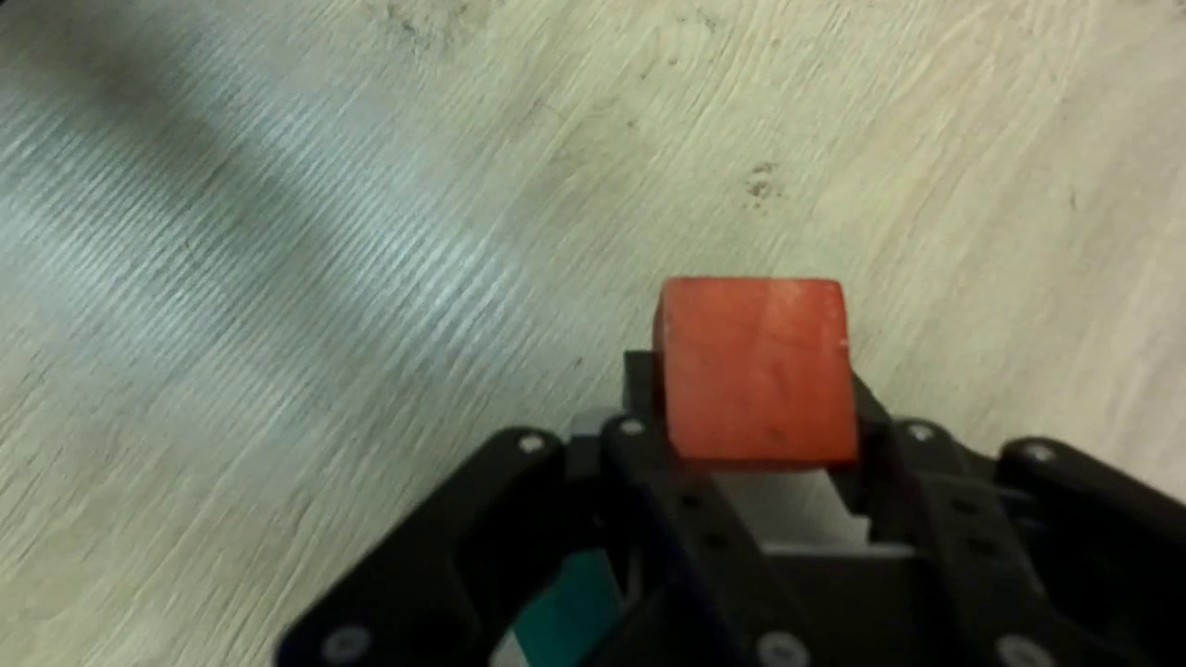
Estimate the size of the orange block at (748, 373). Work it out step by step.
True size ~ 3.9 cm
Edges: (661, 373), (850, 373)
Apparent size = 850 - 661 = 189 px
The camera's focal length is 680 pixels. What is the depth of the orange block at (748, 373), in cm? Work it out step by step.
Distance = focal length * true size / apparent size = 680 * 3.9 / 189 = 14.0 cm
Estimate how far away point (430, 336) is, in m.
0.285
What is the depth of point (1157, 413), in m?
0.315
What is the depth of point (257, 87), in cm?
29.2
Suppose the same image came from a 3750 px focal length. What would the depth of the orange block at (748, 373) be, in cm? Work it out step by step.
Distance = focal length * true size / apparent size = 3750 * 3.9 / 189 = 77.4 cm
